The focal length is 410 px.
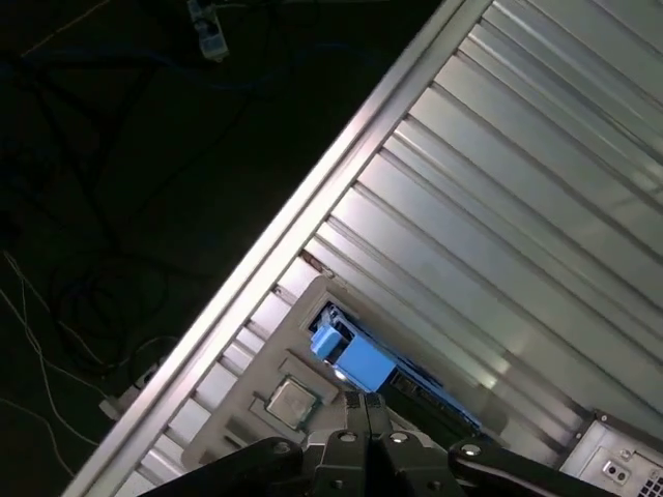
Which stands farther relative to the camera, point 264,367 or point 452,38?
point 452,38

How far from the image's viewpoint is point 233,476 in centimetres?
9.2

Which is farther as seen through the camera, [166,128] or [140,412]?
[166,128]

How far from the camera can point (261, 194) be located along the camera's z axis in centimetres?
120.3

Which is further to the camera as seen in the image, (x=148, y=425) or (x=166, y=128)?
(x=166, y=128)

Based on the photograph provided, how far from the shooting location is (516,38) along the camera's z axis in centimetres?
38.7

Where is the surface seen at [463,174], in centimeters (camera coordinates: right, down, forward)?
(12.3, -7.4, 38.0)

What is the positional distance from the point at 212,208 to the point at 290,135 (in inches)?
12.40

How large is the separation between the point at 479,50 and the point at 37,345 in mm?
1353

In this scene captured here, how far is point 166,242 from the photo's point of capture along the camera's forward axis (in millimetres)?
1188

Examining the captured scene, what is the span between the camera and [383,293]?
374 millimetres

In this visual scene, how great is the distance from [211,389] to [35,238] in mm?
1119

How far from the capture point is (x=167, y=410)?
36.3cm

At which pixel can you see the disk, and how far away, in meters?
[414,388], 0.217 meters

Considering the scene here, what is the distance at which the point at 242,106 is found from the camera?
1.208m

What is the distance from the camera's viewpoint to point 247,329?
0.368 metres

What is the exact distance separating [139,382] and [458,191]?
111.6 cm

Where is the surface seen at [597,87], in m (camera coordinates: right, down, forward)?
(0.254, -0.159, 0.388)

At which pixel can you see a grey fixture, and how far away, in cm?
[260, 362], 35.9 cm
